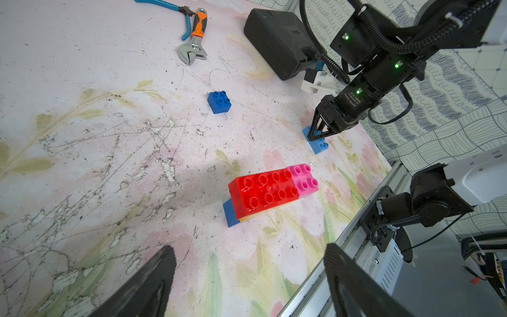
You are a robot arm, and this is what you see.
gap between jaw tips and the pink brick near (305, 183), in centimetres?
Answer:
The gap is 10.9 cm.
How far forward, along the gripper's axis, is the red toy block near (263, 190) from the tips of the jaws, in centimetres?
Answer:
Looks like 6.9 cm.
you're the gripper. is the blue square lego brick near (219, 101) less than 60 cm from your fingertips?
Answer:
yes
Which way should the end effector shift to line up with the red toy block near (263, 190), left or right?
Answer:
right
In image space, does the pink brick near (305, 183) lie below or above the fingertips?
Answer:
The pink brick near (305, 183) appears above the fingertips in the camera image.
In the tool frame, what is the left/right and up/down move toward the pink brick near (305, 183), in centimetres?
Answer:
Aligning the claw with the pink brick near (305, 183) in the end effector's frame takes 5.8 cm to the right and 2.1 cm down.
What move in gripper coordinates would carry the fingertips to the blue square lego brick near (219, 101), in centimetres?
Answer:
Move 5.4 cm to the left, 2.3 cm up and 25.8 cm forward.
